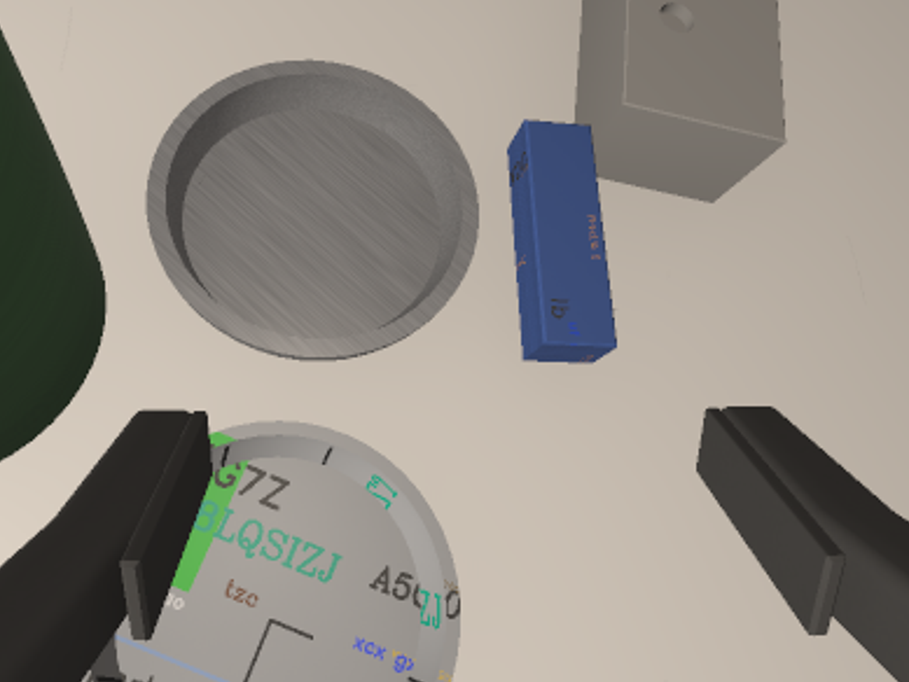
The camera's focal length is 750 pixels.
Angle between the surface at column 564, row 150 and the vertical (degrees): 90
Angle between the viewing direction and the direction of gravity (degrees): 22
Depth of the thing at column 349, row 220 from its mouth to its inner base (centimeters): 1.3
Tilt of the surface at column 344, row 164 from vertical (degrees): 90
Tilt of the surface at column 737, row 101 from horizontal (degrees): 0
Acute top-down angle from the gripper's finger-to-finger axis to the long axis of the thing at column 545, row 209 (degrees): 90
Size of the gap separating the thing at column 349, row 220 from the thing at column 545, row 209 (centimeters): 1.5
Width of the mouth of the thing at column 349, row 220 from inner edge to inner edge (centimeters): 7.8
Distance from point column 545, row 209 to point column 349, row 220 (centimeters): 5.5
